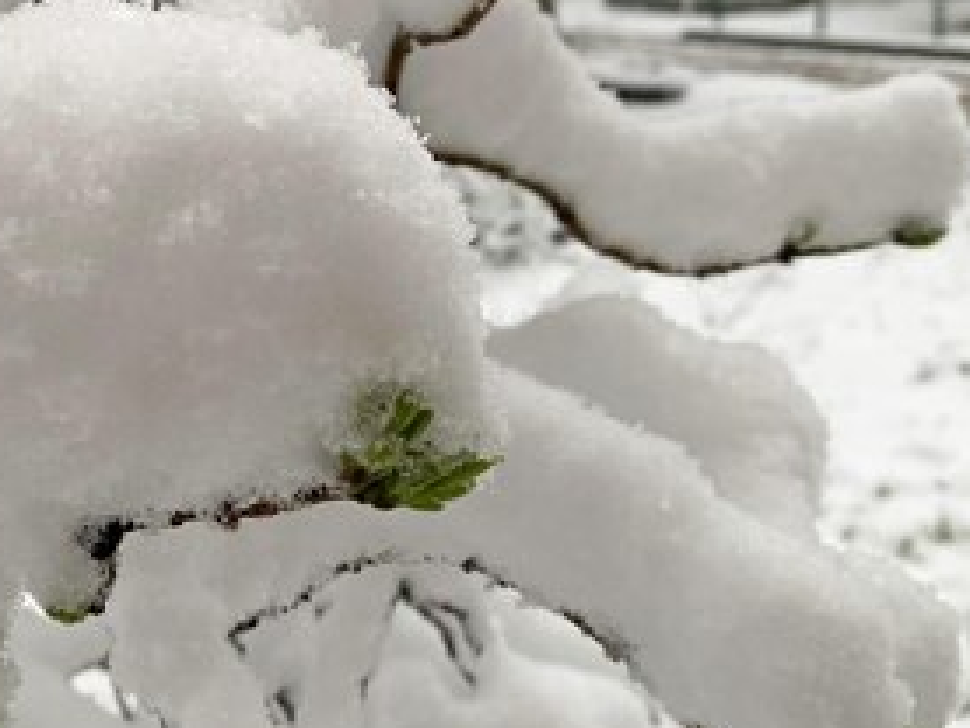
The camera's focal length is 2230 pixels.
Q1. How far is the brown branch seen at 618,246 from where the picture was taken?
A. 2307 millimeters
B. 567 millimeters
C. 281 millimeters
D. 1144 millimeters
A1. B

